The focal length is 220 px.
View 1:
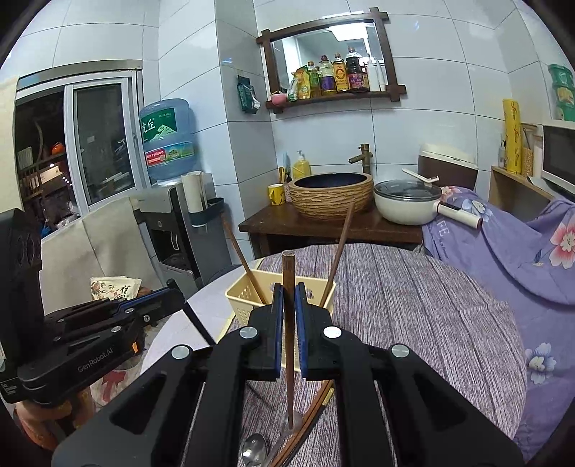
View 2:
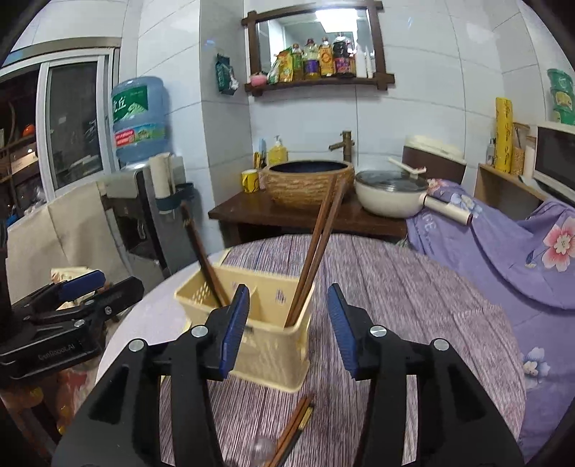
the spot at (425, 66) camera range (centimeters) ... 69.8
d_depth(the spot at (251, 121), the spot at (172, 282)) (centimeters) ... 67.1
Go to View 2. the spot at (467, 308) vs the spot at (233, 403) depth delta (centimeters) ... 8.6
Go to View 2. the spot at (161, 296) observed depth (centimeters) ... 42.9
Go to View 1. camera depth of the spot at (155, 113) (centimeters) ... 75.7
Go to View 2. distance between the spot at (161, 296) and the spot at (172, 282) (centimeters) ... 5.2
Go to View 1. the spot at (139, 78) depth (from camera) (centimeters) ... 82.5
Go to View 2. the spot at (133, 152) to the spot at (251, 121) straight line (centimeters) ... 67.9
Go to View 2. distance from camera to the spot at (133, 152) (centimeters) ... 73.7
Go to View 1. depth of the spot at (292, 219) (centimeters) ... 98.9
